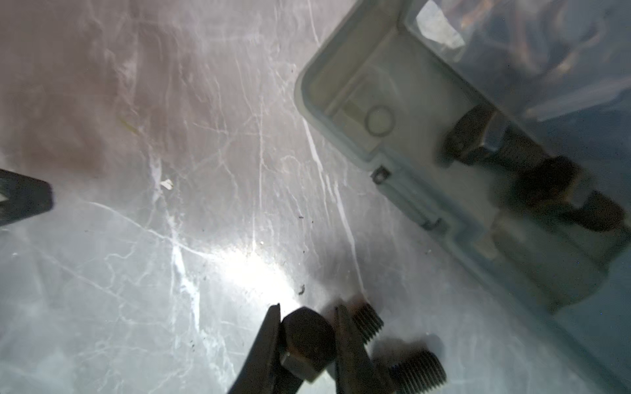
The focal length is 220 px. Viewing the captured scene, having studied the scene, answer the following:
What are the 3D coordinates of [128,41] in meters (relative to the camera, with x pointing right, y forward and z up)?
(-0.111, 0.136, 0.086)

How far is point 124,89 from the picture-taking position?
13.7 cm

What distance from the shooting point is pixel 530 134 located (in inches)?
3.96

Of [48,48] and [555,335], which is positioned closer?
[555,335]

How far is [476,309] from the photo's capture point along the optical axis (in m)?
0.113

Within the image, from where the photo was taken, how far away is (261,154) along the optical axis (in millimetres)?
126

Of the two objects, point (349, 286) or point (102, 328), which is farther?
point (102, 328)

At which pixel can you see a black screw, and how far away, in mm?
[307,337], 83 mm

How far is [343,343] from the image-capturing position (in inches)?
2.78

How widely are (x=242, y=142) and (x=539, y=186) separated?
14.3 centimetres

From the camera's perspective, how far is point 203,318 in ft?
0.443

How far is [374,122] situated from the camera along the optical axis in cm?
11.5

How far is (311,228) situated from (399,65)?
0.092m

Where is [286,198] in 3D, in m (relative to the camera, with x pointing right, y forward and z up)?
(-0.012, 0.125, -0.004)

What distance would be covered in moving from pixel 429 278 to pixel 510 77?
0.300ft

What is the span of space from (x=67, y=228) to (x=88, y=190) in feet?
0.098

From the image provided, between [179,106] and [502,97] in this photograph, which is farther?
[179,106]

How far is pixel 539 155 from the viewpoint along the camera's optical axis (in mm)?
93
